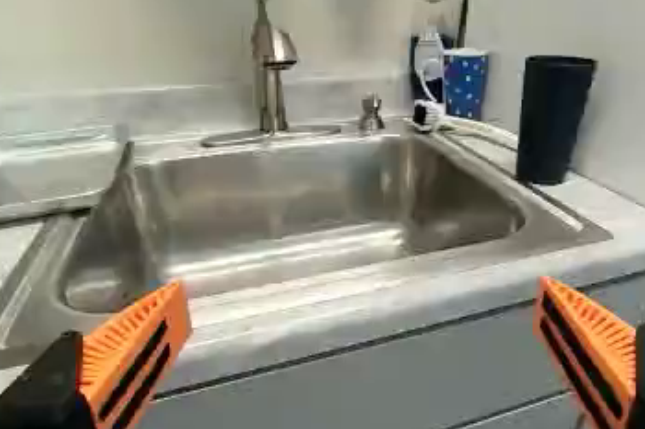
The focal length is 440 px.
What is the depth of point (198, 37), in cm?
82.6
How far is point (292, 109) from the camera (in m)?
0.913
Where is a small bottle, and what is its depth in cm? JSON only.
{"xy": [428, 35], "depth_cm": 88.4}
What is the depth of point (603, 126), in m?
0.610
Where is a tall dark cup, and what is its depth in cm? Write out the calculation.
Position in the image: (551, 116)
Opposite edges: (521, 117), (581, 123)
Apparent span = sqrt((581 - 521)**2 + (123 - 117)**2) = 60 px
Actual span ~ 7.9 cm
Distance from the camera = focal length * actual span / apparent span = 440 * 7.9 / 60 = 57.9 cm
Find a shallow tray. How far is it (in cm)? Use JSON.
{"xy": [10, 179], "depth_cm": 67.5}
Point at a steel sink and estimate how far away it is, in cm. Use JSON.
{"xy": [306, 212], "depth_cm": 84.3}
